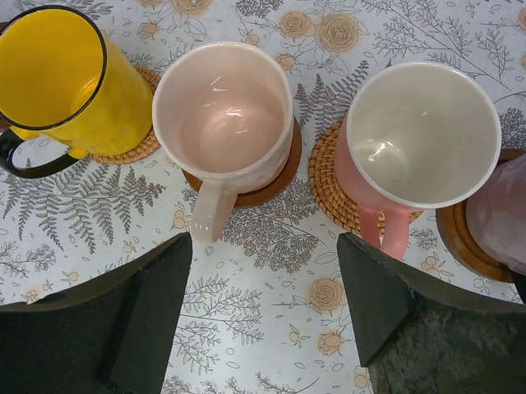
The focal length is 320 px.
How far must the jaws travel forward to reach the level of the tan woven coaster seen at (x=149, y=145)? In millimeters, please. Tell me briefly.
About 142 mm along the axis.
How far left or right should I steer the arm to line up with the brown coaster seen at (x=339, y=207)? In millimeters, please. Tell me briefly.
Just about 62 mm to the right.
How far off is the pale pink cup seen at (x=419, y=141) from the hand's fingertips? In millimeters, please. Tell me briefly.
161 mm from the fingertips.
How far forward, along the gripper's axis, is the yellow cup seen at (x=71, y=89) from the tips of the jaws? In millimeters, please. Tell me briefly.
170 mm forward.
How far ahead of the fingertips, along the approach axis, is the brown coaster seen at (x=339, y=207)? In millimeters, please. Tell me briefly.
90 mm from the fingertips.
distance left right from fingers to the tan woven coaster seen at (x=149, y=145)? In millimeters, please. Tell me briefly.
105 mm to the left, roughly.
